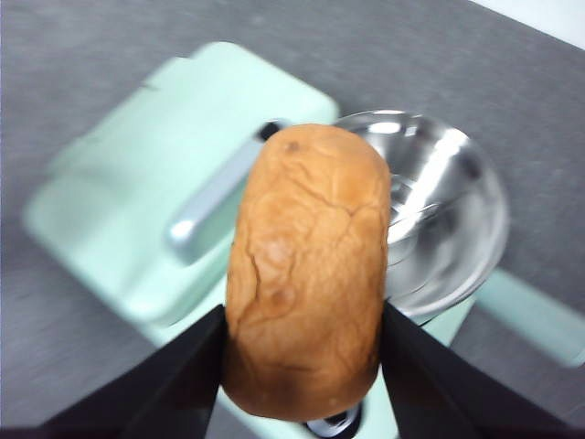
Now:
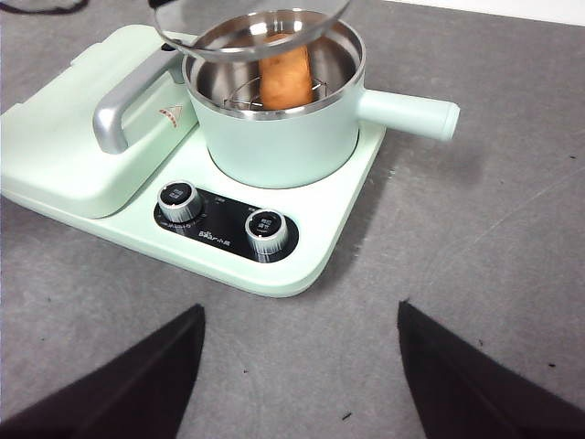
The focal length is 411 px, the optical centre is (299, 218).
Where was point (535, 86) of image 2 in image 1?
out of view
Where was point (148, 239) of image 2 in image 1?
hidden
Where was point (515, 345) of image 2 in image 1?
out of view
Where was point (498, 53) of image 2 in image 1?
out of view
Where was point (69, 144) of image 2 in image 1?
[134, 234]
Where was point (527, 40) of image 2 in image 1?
out of view
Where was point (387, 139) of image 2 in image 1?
hidden
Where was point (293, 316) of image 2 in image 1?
out of view
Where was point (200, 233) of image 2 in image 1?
hidden
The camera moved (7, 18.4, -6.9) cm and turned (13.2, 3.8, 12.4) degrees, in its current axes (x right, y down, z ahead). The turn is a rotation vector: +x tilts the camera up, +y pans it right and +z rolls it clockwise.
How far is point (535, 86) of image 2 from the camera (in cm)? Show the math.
In image 1: out of view, so can't triangulate
Estimated depth ≈ 52.9 cm
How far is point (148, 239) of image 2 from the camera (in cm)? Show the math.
In image 1: hidden, so can't triangulate
Estimated depth ≈ 35.0 cm
